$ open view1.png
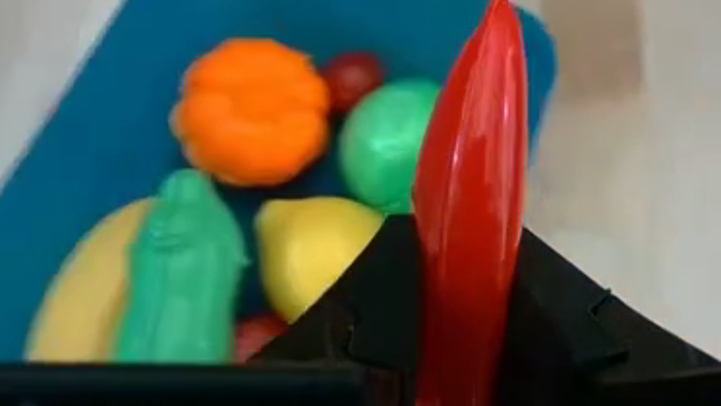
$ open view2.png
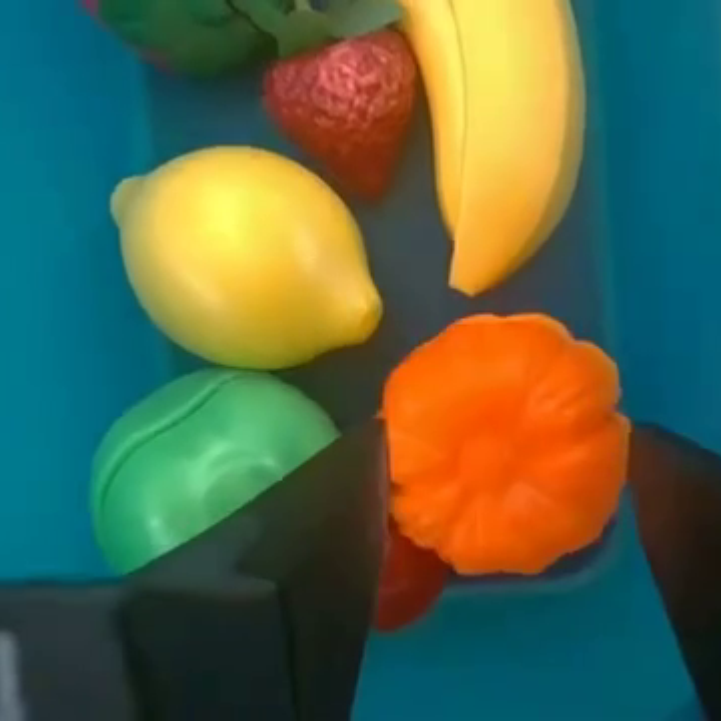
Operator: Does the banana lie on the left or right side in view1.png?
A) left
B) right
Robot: A) left
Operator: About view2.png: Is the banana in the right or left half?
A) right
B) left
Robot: A) right
